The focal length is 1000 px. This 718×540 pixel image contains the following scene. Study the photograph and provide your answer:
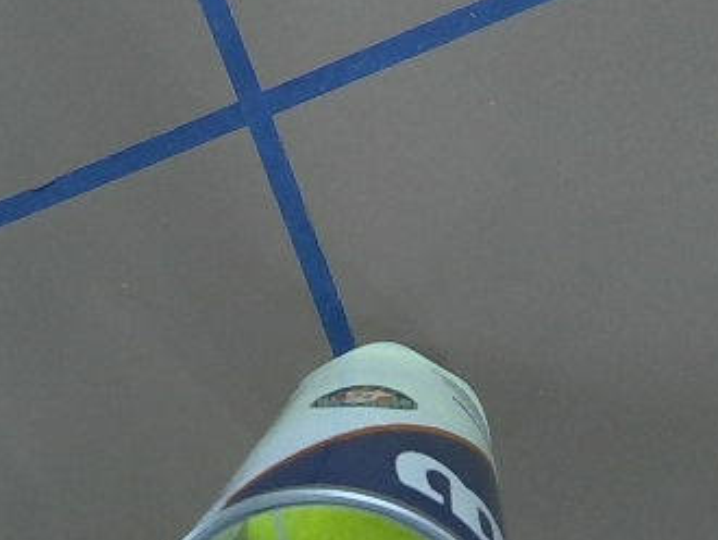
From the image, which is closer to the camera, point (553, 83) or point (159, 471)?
point (553, 83)

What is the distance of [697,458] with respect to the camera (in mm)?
385

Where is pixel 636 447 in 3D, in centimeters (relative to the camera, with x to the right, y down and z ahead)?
(10.1, 6.5, 38.6)

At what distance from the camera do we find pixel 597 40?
1.234ft

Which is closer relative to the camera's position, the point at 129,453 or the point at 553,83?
the point at 553,83

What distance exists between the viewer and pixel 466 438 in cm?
25.2

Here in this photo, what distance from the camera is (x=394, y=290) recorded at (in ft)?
1.280

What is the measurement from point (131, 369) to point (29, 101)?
0.118 m

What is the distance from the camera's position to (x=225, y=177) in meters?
0.393

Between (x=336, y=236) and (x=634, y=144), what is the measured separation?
113 mm

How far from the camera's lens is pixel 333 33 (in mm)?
385

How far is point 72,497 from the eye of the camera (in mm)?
410

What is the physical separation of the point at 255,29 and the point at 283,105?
0.032m

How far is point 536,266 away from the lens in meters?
0.385

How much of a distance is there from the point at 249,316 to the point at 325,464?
0.199 m

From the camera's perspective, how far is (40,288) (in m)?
0.404

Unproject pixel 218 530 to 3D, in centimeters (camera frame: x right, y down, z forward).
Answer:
(-2.7, 5.0, 19.2)

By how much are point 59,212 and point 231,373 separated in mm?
97

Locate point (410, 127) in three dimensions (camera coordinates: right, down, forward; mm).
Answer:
(19, -54, 385)

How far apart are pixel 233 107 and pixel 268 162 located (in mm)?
26
